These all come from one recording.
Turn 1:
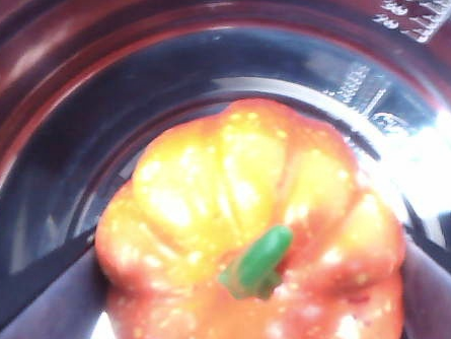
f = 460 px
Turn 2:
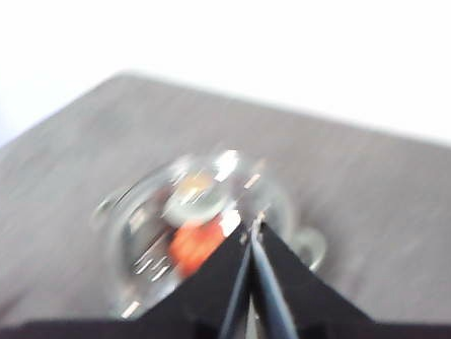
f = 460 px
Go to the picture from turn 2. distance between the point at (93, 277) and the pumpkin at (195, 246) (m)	0.206
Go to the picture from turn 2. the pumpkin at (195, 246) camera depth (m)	0.579
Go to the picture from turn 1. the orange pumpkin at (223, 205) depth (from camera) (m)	0.097
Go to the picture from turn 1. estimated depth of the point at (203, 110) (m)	0.180
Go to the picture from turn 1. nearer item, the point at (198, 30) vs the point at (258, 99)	point at (258, 99)
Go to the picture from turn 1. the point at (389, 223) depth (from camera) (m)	0.103
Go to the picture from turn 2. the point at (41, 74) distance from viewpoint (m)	1.263
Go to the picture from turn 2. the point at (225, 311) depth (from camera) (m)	0.085
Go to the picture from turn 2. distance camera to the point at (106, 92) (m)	1.117
